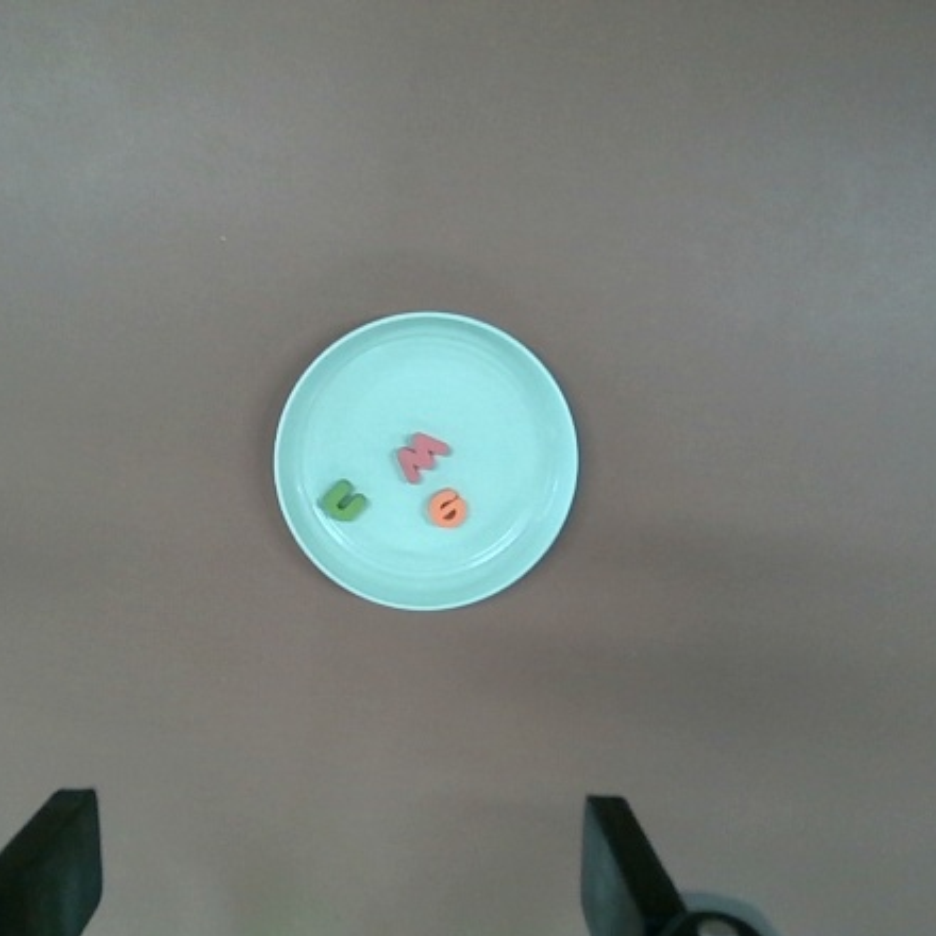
Prompt: What would you say the width of the plate near 443,377 is, in inches?
Response: 7.8

Prompt: What's the distance to the plate near 443,377 from the camera position, in inches?
Response: 21.4

